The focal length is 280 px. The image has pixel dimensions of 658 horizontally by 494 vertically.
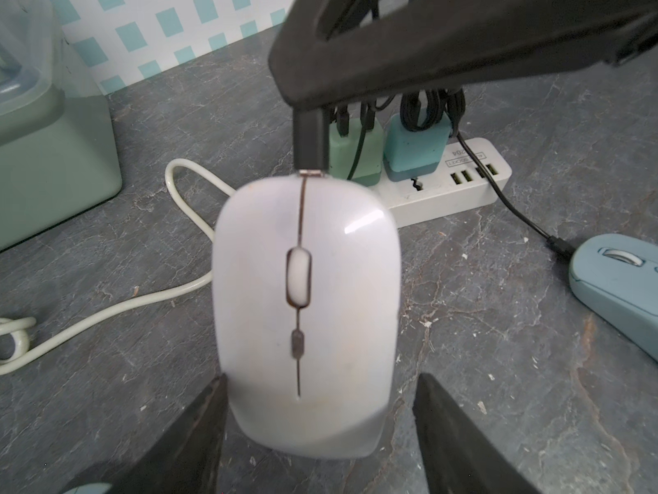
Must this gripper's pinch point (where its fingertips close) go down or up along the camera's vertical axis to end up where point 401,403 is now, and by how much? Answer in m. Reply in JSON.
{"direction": "down", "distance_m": 0.045}

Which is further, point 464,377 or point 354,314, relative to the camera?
point 464,377

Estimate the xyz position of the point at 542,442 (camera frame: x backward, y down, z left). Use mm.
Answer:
(-166, 106, -123)

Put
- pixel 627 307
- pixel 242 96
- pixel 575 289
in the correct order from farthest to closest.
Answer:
pixel 242 96
pixel 575 289
pixel 627 307

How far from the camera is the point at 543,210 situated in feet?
0.80

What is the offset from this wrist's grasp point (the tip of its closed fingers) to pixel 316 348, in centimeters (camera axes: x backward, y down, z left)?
(1.7, -2.1, 0.0)

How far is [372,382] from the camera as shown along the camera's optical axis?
0.08 m

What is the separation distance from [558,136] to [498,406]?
0.26 meters

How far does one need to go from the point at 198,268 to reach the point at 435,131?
0.704 feet

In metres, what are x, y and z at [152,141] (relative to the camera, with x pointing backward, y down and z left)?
(-0.325, -0.120, 0.215)

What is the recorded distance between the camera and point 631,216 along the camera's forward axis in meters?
0.24

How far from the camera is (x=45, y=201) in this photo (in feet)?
0.77

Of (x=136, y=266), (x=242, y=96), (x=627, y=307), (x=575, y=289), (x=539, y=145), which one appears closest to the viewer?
(x=627, y=307)

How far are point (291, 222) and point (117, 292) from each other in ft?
0.78

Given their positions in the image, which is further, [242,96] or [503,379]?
[242,96]

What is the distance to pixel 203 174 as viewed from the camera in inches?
9.47

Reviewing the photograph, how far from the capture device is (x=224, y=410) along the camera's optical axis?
3.67 inches

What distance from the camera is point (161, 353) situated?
205 millimetres

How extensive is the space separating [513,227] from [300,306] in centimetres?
23.0

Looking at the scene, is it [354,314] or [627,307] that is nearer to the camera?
[354,314]

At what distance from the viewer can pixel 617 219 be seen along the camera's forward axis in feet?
0.77

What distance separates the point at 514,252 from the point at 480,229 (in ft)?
0.10

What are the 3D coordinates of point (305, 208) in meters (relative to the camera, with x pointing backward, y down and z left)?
(-0.073, -0.010, 0.006)

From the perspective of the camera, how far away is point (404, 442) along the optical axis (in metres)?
0.17

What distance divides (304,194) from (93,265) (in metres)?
0.27

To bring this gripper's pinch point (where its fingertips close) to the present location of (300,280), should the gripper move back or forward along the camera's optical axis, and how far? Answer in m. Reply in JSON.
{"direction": "back", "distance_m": 0.022}

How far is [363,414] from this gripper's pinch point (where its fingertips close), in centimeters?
1.8
